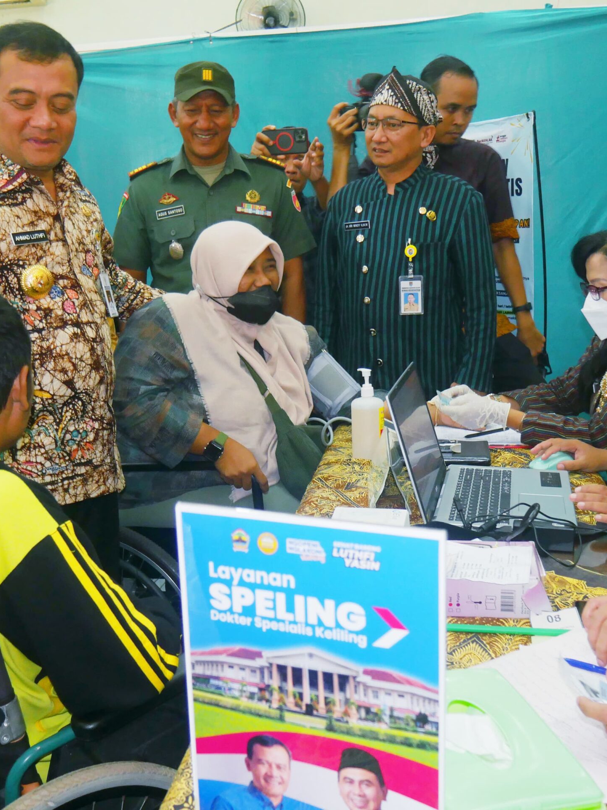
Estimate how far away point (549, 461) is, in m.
1.854
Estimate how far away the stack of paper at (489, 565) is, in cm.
122.8
